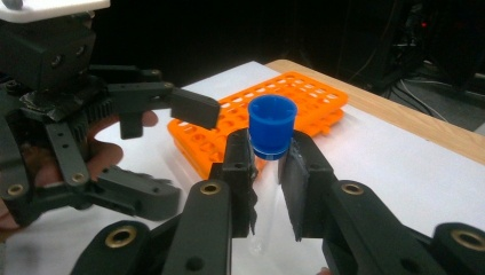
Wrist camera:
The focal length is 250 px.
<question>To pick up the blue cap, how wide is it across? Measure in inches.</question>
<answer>The width across the blue cap works out to 0.5 in.</answer>
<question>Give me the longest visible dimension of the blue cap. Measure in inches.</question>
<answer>The longest measurement of the blue cap is around 0.8 in.</answer>
